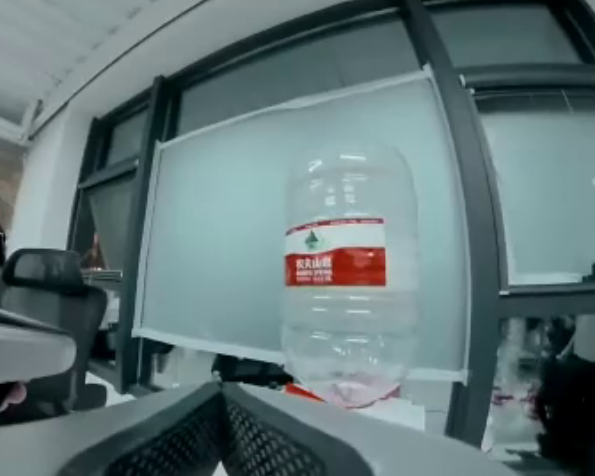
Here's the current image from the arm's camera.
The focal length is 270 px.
Question: I want to know how far the bottle at pixel (350, 274) is from the camera. Answer in m.
Answer: 0.38 m

Question: In terms of depth, which comes first from the camera: the surface at (437, 382) or the surface at (63, 137)?
Answer: the surface at (437, 382)

Question: Work out how much farther the surface at (114, 119) lies from the camera than the surface at (260, 183) does. Answer in m.
Answer: 0.63 m

Question: how far is it the surface at (114, 119) to the bottle at pixel (350, 274)
Answer in m.
Answer: 2.43 m

Question: What depth does the camera see the surface at (245, 279) at, in m?
Answer: 1.15 m

Question: What's the range from the camera to the surface at (144, 301), in m?
Answer: 1.32 m

